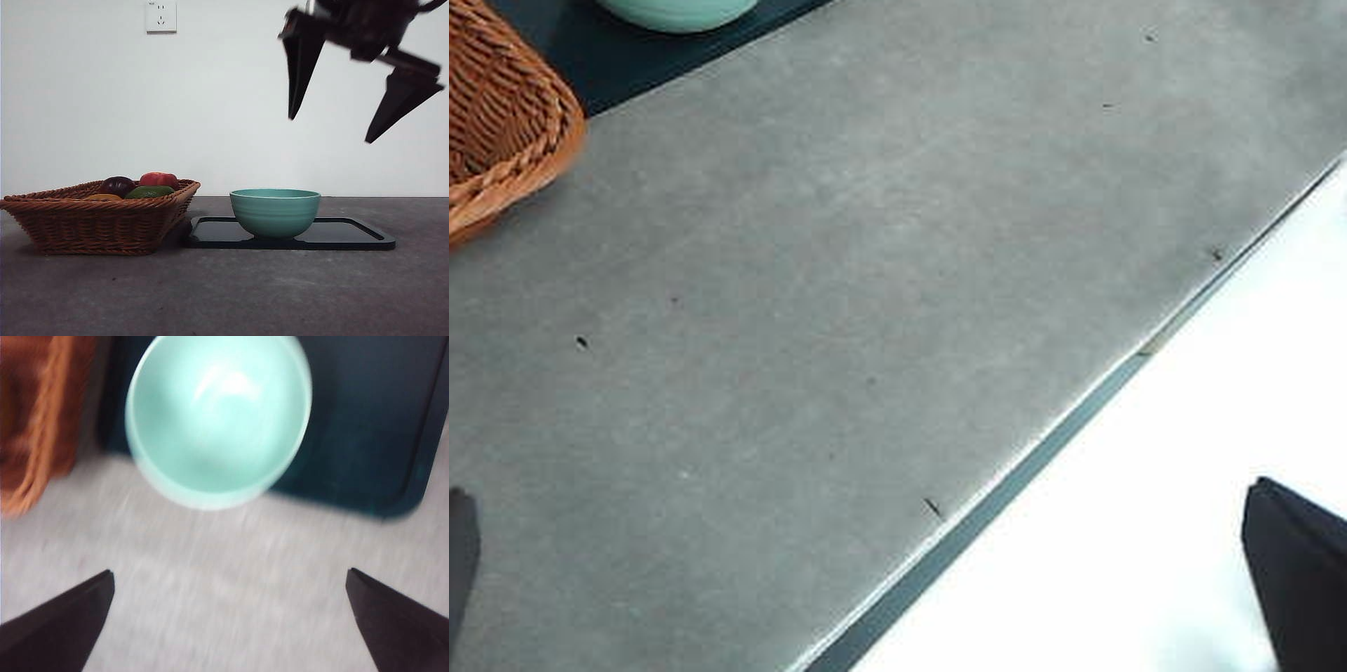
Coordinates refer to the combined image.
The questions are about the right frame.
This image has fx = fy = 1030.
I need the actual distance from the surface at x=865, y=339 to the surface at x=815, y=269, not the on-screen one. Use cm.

4.1 cm.

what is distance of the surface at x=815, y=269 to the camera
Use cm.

46.8 cm.

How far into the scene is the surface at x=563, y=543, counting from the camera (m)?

0.376 m.

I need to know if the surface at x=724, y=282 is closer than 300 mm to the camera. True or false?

False.

